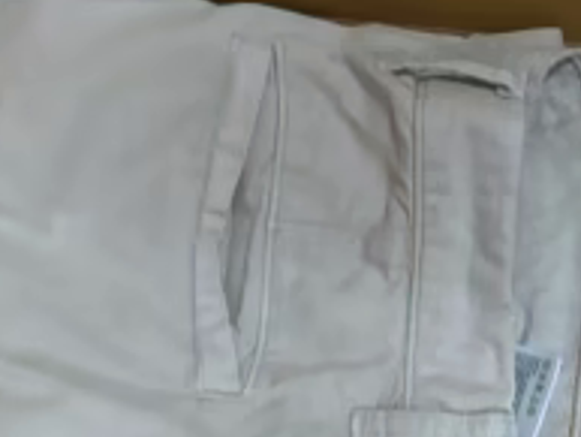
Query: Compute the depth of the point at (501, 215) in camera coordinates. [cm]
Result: About 35.3 cm.
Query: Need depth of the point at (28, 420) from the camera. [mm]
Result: That's 329 mm.
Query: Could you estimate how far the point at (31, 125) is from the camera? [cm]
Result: The camera is 38.2 cm from the point at (31, 125).
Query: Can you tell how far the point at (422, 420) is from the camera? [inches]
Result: 13.4 in or so.
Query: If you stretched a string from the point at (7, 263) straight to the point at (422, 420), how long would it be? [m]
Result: Looks like 0.166 m.
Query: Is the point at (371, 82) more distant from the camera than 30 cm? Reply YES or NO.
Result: YES
